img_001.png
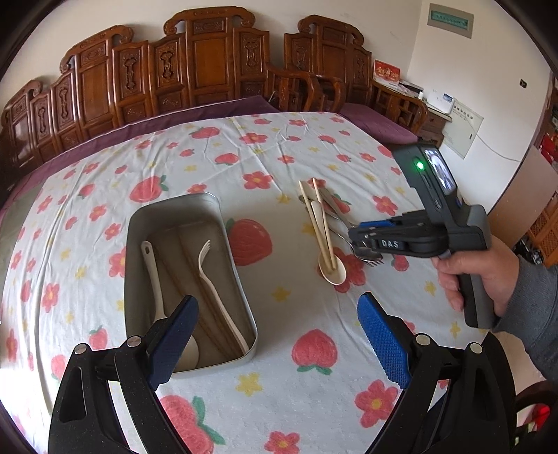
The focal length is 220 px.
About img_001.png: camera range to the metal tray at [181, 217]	28 cm.
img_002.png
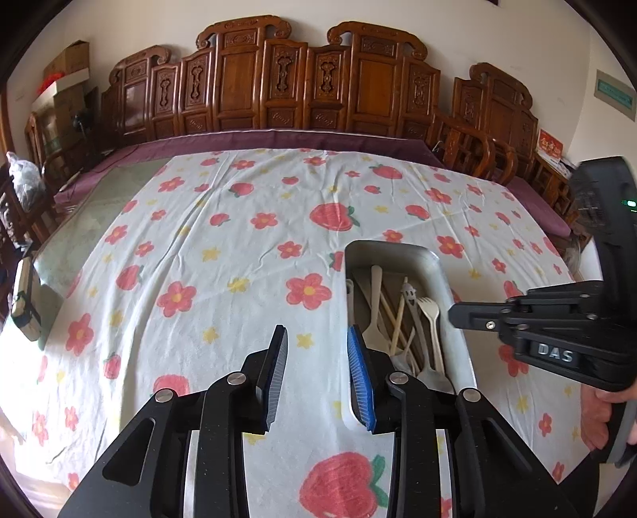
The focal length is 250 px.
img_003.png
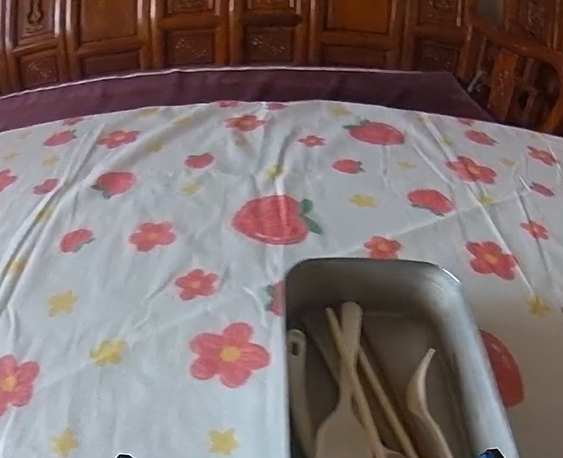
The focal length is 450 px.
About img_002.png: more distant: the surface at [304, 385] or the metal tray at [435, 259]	The metal tray at [435, 259].
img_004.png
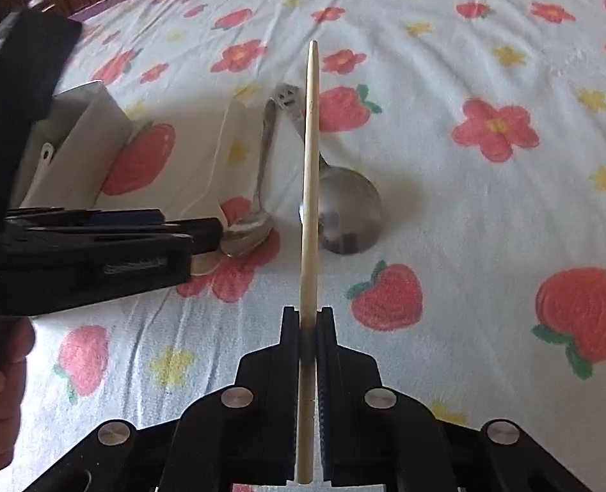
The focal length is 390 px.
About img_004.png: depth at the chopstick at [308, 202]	15 cm.
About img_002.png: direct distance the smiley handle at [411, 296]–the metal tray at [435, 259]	6 cm.
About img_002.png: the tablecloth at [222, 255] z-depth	33 cm.
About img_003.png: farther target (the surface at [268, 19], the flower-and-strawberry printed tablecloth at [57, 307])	The surface at [268, 19].
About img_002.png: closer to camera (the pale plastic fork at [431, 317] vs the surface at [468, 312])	The surface at [468, 312].
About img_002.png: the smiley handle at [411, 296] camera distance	29 cm.
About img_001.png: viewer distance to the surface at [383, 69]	114 cm.
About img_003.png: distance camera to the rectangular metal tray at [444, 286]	30 cm.
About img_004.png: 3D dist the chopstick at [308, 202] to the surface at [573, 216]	14 cm.
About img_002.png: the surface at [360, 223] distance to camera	40 cm.
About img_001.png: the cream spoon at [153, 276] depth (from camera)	23 cm.
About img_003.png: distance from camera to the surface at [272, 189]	47 cm.
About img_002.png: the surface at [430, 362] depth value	24 cm.
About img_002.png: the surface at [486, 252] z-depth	38 cm.
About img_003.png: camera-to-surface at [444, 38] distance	119 cm.
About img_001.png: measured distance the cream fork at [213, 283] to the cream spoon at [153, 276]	8 cm.
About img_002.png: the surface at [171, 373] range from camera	21 cm.
